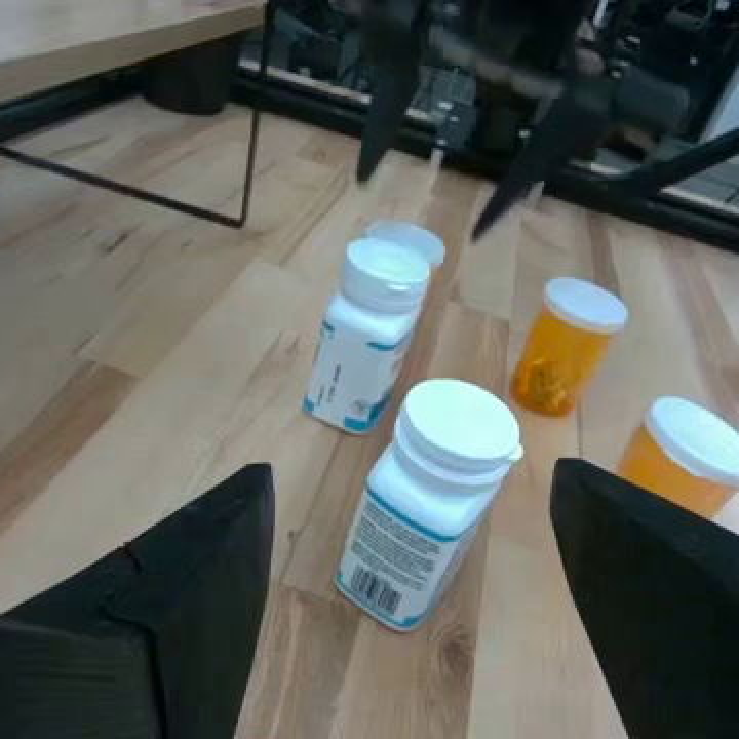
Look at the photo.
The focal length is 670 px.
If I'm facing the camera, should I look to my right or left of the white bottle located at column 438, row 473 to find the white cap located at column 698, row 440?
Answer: Left.
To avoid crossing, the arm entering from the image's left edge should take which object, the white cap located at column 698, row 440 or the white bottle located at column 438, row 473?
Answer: The white bottle.
